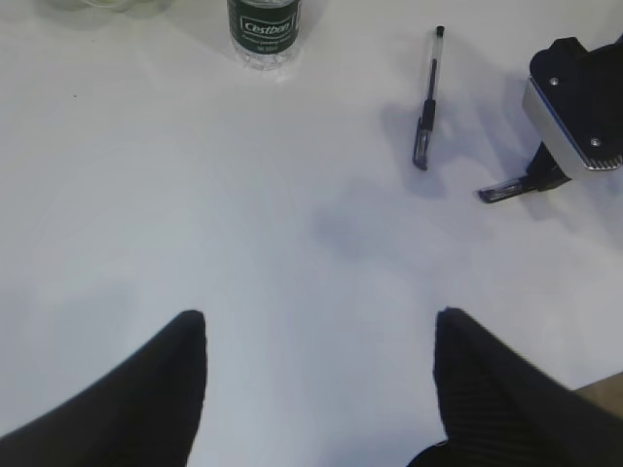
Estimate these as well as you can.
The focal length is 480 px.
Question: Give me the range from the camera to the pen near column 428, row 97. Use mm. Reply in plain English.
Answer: The camera is 429 mm from the pen near column 428, row 97.

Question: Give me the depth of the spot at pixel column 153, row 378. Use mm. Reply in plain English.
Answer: Close to 87 mm.

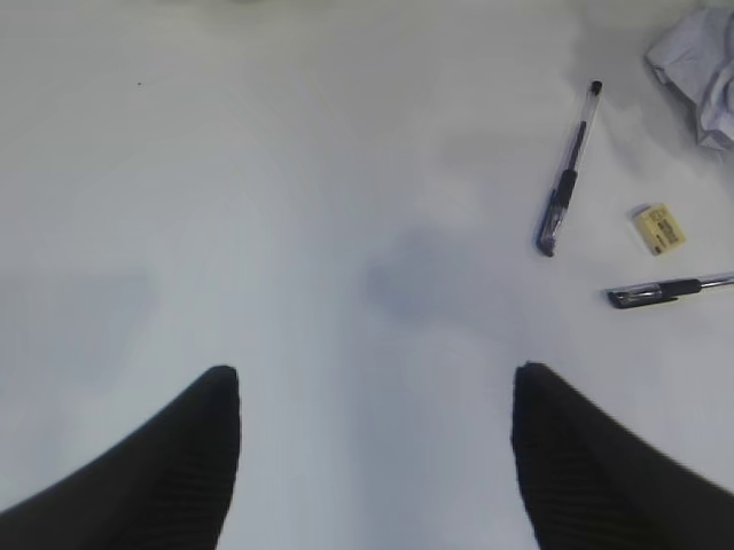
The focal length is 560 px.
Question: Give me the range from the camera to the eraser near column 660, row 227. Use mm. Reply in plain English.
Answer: The camera is 402 mm from the eraser near column 660, row 227.

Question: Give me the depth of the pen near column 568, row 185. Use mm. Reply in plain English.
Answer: Close to 404 mm.

